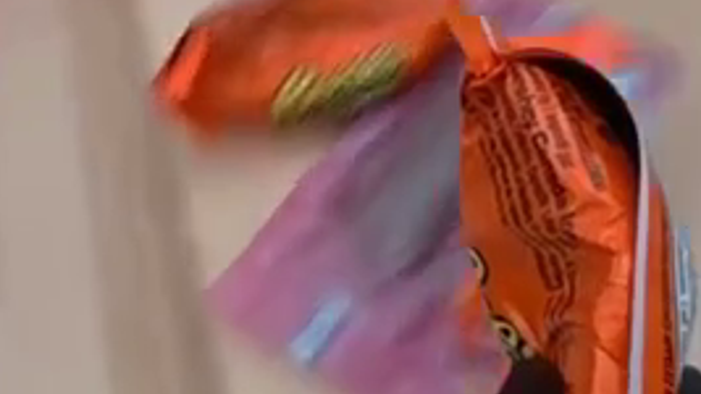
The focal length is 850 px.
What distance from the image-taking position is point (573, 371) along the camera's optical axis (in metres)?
0.09

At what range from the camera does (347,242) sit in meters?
0.20

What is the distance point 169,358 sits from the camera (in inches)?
7.81

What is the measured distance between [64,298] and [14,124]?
0.174 feet

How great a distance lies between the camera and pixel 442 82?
0.687ft

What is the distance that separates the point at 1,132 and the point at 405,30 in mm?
107

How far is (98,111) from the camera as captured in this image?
23.5cm

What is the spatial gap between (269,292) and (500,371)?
55 millimetres

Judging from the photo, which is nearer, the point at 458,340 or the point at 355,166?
the point at 458,340

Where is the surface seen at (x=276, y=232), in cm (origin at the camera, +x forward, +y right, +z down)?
(20.4, -1.6, 0.8)

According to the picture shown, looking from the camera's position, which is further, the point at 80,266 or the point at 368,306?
the point at 80,266

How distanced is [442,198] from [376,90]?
3.1 cm

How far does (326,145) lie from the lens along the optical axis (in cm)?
21.3

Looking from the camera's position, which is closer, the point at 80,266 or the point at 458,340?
the point at 458,340

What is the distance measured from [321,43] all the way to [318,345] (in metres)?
0.07

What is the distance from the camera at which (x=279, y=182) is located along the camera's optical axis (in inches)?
8.36

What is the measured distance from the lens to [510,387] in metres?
0.09

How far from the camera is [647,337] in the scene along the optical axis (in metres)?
0.09

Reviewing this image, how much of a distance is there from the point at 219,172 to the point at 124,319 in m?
0.04

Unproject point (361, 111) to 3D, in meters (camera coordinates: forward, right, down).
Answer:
(0.213, 0.004, -0.021)

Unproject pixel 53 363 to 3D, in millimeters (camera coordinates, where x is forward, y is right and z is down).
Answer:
(204, -64, 37)
